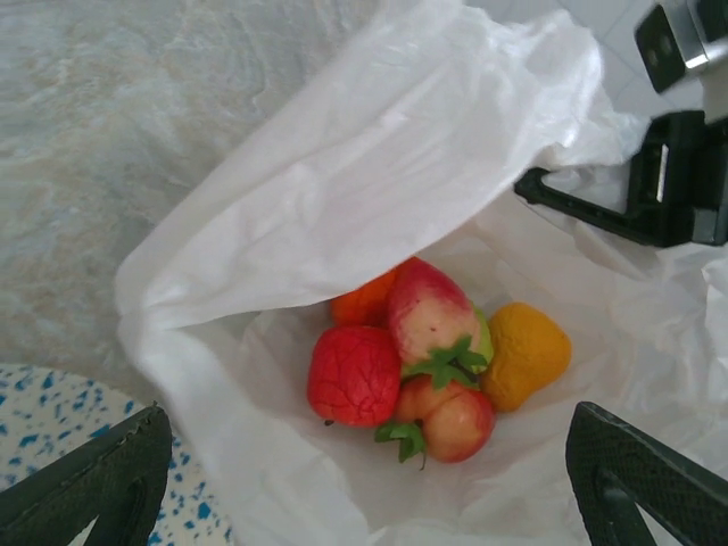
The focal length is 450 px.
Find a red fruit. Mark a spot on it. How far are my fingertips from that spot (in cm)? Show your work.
Where the fingertips would meet: at (368, 428), depth ≈ 9.6 cm
Red fruit: at (355, 370), depth ≈ 25.4 cm
Forward = object depth − fingertip depth = 25.4 − 9.6 = 15.8 cm
Right of the fingertips ≈ -0.5 cm
Down from the fingertips ≈ 2.1 cm
Straight-line distance = √(forward² + right² + down²) = √(15.8² + (-0.5)² + 2.1²) = 15.9 cm
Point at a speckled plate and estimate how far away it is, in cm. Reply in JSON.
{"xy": [51, 410], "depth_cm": 23.2}
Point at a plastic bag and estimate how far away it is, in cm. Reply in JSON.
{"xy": [393, 159], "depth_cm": 12.8}
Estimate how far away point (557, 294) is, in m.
0.32
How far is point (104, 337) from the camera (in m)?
0.27
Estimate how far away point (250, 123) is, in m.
0.42
